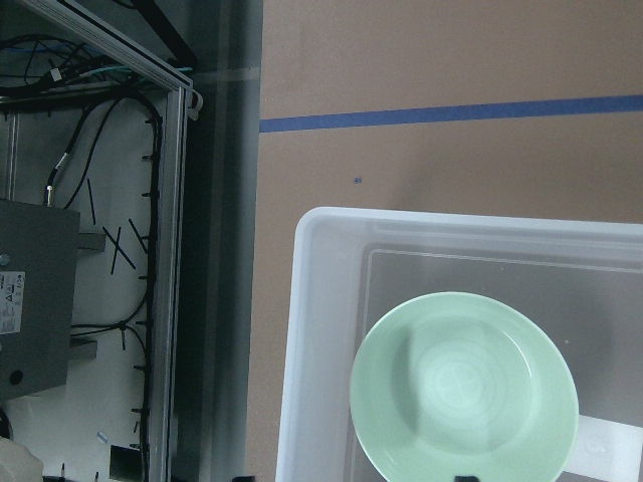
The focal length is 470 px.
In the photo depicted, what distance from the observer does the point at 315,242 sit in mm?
247

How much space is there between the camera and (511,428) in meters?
0.286

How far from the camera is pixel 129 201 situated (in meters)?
1.257

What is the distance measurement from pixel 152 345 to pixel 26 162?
27.07 inches

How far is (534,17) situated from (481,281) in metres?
0.173

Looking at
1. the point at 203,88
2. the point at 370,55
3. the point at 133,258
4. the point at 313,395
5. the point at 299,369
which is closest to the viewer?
the point at 299,369

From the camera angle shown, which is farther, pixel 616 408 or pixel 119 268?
pixel 119 268

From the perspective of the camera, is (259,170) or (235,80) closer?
(259,170)

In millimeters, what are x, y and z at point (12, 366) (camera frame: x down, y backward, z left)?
(268, -1019, 678)

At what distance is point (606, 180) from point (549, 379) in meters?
0.124

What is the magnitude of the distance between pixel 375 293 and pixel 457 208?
0.079 meters

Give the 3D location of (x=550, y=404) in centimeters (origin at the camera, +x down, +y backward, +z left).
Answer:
(9.2, -26.7, -13.0)

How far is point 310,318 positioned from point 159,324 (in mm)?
1058

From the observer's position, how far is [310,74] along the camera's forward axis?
344mm

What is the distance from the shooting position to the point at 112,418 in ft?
4.065

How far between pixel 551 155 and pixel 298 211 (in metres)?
0.170

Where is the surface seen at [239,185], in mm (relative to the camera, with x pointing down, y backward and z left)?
(-160, -1277, 225)

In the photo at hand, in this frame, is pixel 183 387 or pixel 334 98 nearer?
pixel 334 98

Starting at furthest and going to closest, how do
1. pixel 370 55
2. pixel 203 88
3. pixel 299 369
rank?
1. pixel 203 88
2. pixel 370 55
3. pixel 299 369

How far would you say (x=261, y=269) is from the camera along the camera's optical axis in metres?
0.344

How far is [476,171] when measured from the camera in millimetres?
305

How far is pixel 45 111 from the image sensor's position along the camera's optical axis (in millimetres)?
1368

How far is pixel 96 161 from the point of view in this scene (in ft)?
4.258
